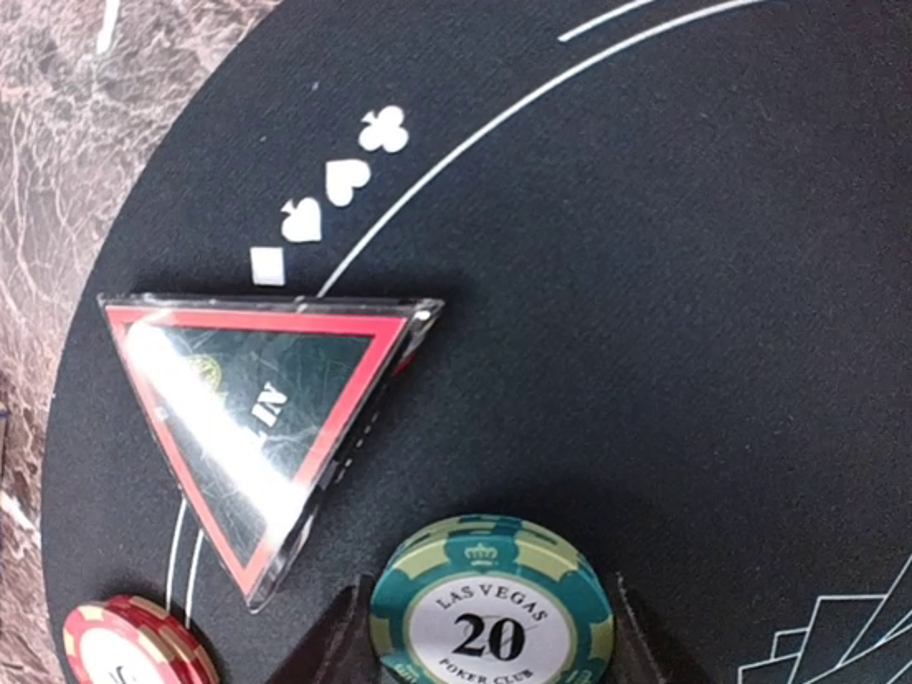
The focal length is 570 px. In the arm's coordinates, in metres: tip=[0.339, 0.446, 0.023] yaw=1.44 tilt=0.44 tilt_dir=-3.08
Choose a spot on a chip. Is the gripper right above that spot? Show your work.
Chip: at (489, 617)
Going straight down, the gripper lands at: (489, 611)
Gap right in the picture ≈ 0.001 m
Gap up in the picture ≈ 0.006 m
Picture right, in the arm's axes = (cos(yaw), sin(yaw)) = (cos(1.44), sin(1.44)) = (0.130, 0.991)
Picture up, in the arm's axes = (-sin(yaw), cos(yaw)) = (-0.991, 0.130)
Move = gap right × picture right + gap up × picture up = 0.001 × (0.130, 0.991) + 0.006 × (-0.991, 0.130) = (-0.006, 0.002) m
New position = tip + move = (0.339, 0.446) + (-0.006, 0.002) = (0.333, 0.448) m
Length of the move = √((-0.006)² + 0.002²) = 0.006 m
Lined up (within 0.02 m)? 0.006 < 0.02, so yes
